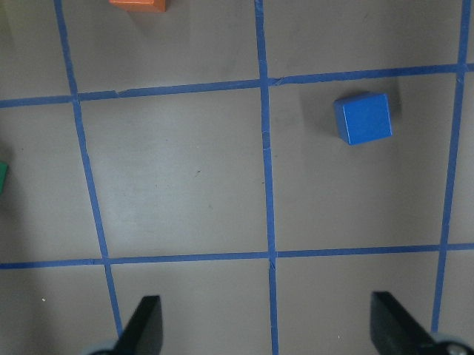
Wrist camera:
Query: In a straight line, how far is the blue block from the fingertips in centimeters? Round it.
Result: approx 29 centimetres
